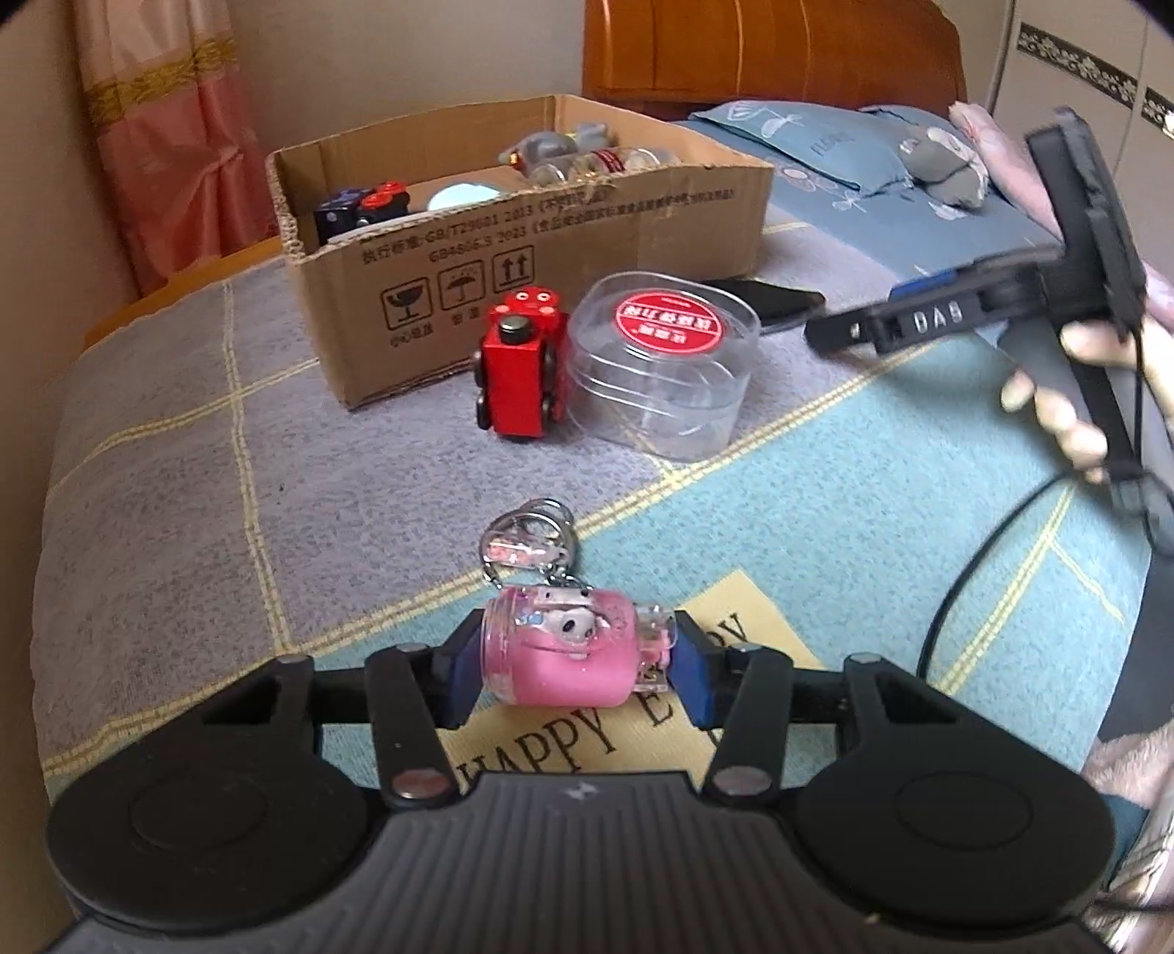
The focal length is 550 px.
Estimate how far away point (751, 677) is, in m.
0.088
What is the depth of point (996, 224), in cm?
81.6
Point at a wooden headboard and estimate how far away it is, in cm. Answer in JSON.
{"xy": [662, 57], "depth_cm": 84.9}
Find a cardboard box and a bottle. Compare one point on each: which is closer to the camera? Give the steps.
Cardboard box: pixel (397, 299), depth ≈ 19.6 cm
Bottle: pixel (552, 643), depth ≈ 12.7 cm
Depths: 12.7 < 19.6
Closer: bottle
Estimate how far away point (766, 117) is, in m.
0.857
